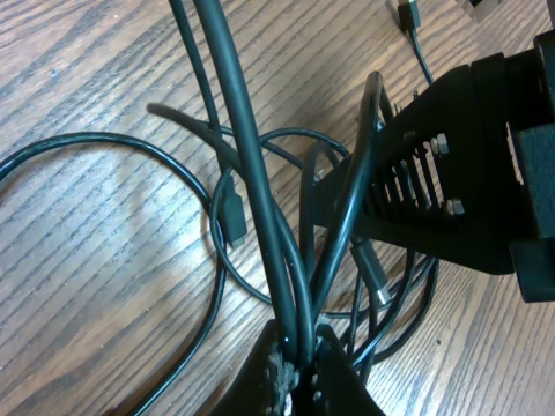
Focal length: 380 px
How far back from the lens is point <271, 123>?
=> Somewhere near 22.6 centimetres.
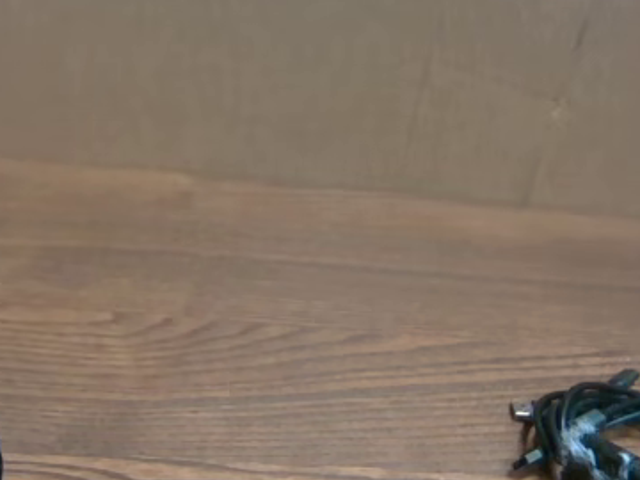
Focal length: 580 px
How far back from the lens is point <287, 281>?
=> Somewhere near 45.3 centimetres.
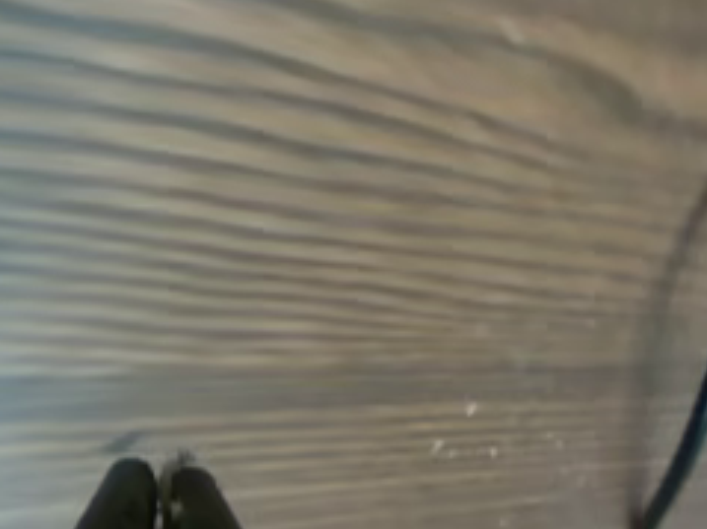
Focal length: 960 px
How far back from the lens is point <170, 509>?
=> Somewhere near 8.3 centimetres.
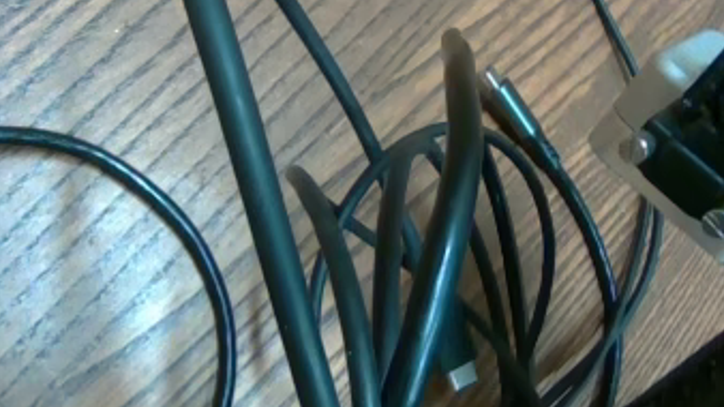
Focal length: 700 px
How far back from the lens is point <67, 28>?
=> Somewhere near 20.3 centimetres.
